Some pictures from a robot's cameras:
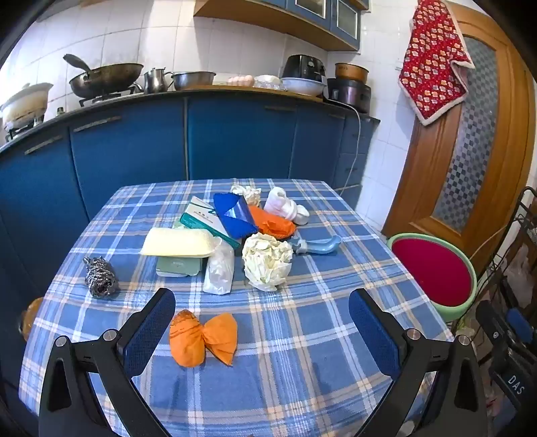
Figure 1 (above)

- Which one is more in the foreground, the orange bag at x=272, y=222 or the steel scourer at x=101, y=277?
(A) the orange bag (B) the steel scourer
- B
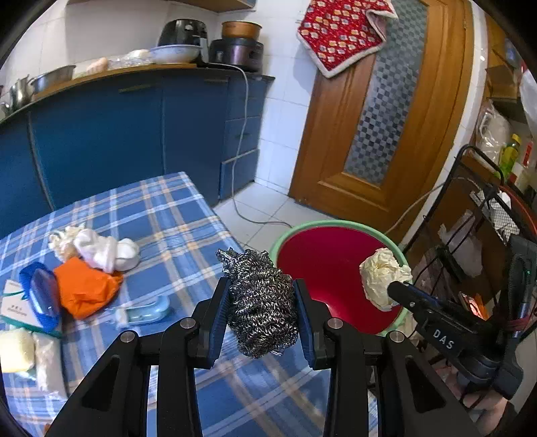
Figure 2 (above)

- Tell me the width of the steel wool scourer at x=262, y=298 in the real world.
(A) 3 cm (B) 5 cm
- A
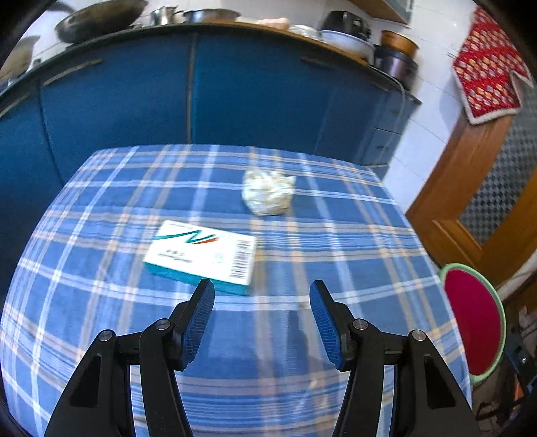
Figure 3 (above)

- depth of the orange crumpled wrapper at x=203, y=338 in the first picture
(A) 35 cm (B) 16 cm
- B
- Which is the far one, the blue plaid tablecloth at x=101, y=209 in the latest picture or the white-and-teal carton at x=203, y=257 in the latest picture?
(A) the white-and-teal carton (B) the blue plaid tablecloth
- B
